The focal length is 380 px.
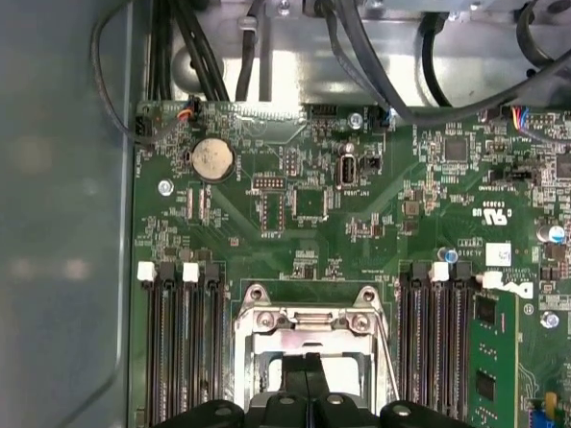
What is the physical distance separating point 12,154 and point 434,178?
0.18m

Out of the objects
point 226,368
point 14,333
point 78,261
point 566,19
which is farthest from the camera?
point 566,19

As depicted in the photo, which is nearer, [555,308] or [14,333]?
[14,333]

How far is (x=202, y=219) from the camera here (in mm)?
190

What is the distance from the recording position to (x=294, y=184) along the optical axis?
7.55 inches

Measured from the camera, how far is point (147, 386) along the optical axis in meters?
0.18

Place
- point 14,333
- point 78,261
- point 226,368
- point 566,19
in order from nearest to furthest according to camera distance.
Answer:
point 14,333, point 78,261, point 226,368, point 566,19

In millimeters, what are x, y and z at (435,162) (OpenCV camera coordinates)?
(76, -26, 194)

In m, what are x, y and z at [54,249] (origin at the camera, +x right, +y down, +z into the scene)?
(-0.078, 0.012, 0.127)

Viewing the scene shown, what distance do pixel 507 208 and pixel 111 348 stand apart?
0.671ft

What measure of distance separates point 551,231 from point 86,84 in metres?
0.22

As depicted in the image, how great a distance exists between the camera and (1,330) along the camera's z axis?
102 millimetres

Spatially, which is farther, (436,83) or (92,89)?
(436,83)

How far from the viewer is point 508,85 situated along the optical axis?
210 millimetres

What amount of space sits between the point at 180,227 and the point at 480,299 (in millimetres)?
148

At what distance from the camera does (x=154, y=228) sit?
18.9 cm

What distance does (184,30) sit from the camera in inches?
7.90

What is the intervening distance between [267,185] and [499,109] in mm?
124

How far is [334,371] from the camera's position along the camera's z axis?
7.07 inches

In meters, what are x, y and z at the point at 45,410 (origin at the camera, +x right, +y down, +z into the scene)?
(-0.079, 0.065, 0.123)

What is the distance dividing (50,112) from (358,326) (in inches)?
6.09

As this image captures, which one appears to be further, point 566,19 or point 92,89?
point 566,19

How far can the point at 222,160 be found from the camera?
185 millimetres
